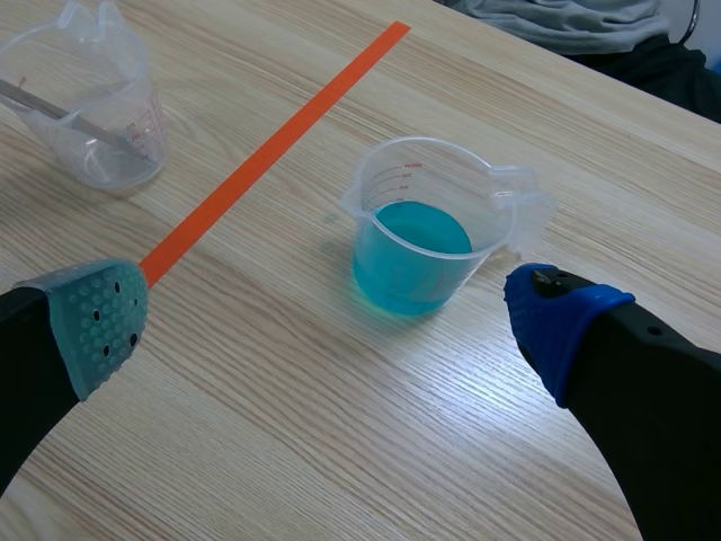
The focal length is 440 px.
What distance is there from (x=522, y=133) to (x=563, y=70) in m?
0.119

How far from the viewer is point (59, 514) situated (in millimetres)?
231

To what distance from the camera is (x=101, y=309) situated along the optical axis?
0.092 meters

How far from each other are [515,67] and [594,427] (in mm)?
456

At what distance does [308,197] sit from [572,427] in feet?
0.811

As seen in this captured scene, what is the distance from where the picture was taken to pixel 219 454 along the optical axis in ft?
0.829

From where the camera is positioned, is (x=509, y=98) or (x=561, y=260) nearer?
(x=561, y=260)

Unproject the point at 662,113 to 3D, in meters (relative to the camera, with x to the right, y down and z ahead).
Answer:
(0.302, -0.158, 0.445)

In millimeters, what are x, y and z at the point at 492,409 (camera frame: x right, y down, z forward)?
(80, 91, 281)

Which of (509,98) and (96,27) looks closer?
(96,27)

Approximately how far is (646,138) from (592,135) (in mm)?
57

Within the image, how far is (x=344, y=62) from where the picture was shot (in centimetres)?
43.2

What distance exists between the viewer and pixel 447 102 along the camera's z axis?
1.374ft

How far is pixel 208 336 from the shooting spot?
28.5 cm

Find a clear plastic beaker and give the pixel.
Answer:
[91, 109]

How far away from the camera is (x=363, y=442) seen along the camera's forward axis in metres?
0.264

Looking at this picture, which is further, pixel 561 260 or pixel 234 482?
pixel 561 260

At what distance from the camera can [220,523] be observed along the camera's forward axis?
237 millimetres
